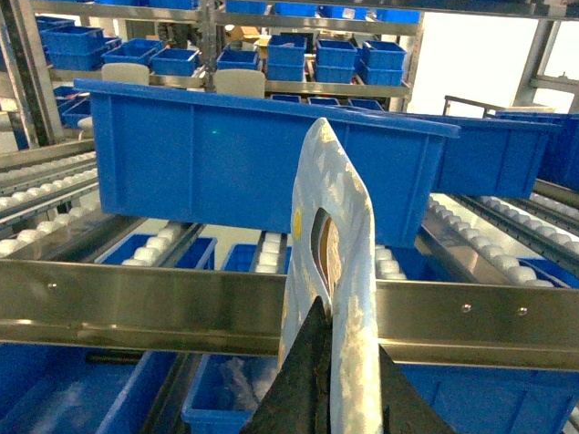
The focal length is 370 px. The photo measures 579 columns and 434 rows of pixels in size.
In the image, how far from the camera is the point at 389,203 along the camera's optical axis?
1.593ft

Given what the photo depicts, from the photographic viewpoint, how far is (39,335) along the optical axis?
0.394 metres

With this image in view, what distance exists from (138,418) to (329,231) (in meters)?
0.849

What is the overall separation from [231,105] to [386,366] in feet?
1.352

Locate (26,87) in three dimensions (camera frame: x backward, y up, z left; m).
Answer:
(-0.998, 0.345, 0.700)

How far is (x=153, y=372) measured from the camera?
0.826m

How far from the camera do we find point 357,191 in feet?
0.275

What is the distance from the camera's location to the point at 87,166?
3.477 ft

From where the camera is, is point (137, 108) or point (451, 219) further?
point (451, 219)

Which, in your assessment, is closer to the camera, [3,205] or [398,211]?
[398,211]

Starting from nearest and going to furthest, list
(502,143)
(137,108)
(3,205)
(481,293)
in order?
(481,293), (137,108), (3,205), (502,143)

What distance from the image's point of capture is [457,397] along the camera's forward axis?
0.738 m

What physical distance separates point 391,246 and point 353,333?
1.504ft

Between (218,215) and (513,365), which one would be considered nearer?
(513,365)

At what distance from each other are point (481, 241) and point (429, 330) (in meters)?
0.242

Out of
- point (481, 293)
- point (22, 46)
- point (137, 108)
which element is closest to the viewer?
point (481, 293)

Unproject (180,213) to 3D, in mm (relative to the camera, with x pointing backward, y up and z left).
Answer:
(-501, 4, 147)

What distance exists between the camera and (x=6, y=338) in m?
0.398

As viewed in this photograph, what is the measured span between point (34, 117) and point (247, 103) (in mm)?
898

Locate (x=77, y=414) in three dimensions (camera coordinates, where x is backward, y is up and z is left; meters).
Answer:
(-0.834, -0.450, 0.483)

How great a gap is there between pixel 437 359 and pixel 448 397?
1.494 feet

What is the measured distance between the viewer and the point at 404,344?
14.94 inches

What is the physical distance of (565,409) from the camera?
2.436ft
